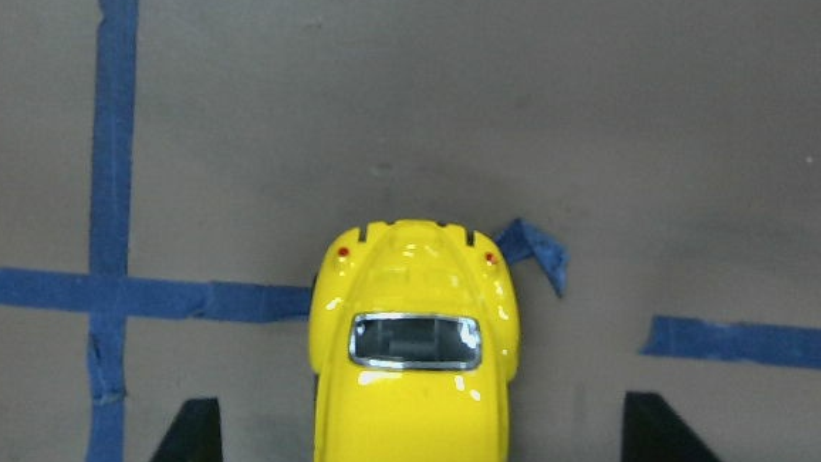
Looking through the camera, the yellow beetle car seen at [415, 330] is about 13.2 cm away.
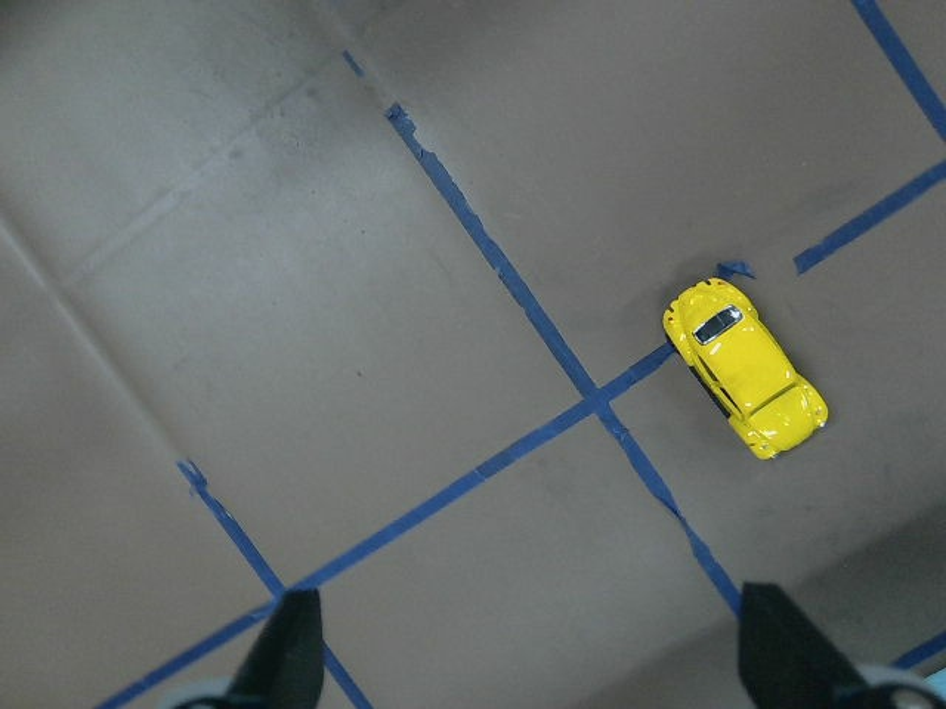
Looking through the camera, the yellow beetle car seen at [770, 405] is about 37.0 cm away.
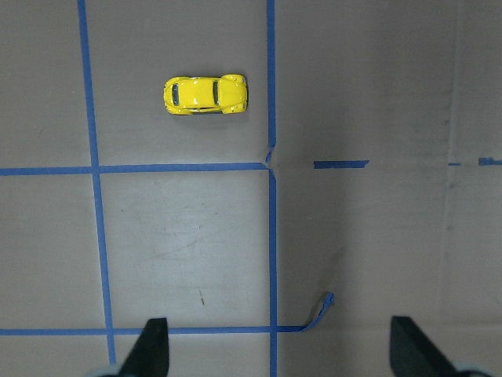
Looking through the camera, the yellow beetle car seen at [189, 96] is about 44.3 cm away.
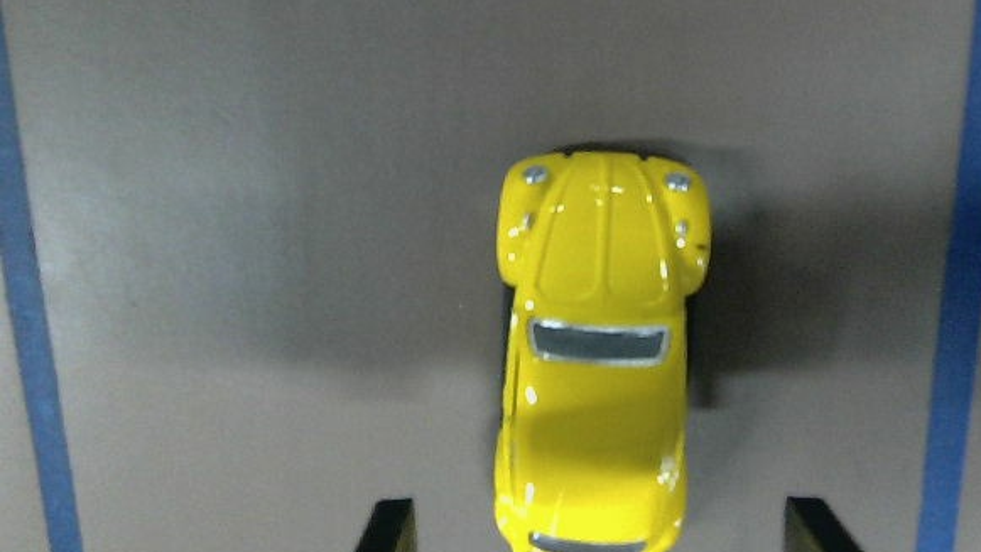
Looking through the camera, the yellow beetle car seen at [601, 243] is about 16.9 cm away.
